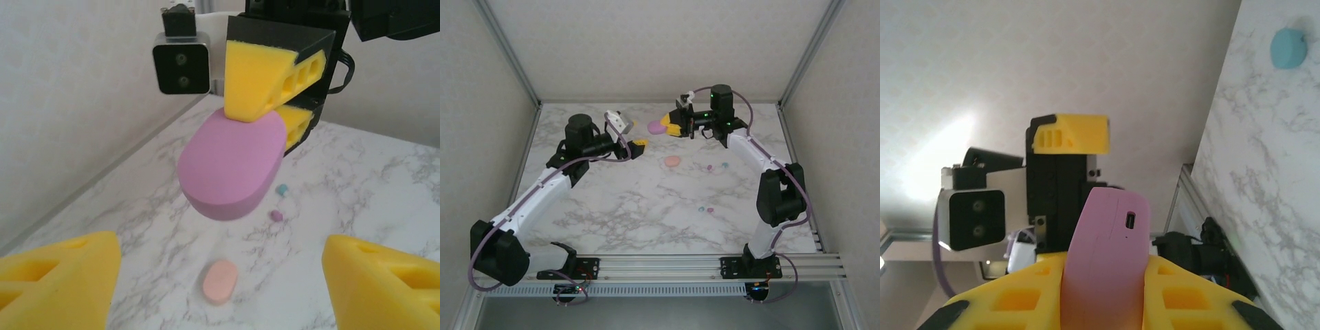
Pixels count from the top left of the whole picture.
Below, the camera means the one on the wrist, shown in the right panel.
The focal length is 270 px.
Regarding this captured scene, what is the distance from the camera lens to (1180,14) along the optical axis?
1.973 ft

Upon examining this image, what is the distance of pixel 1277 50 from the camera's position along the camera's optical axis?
40.0cm

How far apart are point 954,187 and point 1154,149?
2.088ft

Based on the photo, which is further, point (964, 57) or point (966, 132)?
point (966, 132)

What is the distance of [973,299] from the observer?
6.4cm

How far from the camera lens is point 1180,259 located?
0.511 m

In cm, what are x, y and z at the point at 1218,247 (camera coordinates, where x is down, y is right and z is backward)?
(16.5, 24.4, -55.6)

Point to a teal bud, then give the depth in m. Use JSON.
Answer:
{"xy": [1289, 48], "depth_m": 0.378}

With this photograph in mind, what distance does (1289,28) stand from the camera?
38.4 cm

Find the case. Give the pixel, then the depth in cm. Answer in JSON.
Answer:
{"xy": [1110, 261], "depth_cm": 7.8}

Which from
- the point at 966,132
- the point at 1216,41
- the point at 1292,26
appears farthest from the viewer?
the point at 966,132

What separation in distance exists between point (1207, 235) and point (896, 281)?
337.5 centimetres

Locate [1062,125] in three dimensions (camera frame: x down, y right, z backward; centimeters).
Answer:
(-2.7, -2.5, -17.4)

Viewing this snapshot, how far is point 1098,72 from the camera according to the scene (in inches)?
25.58

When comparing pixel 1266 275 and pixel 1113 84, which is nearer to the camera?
pixel 1266 275

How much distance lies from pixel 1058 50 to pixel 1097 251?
618 millimetres

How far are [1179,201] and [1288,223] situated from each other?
424 mm

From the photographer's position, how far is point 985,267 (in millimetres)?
3178

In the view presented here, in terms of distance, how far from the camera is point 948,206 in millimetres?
179
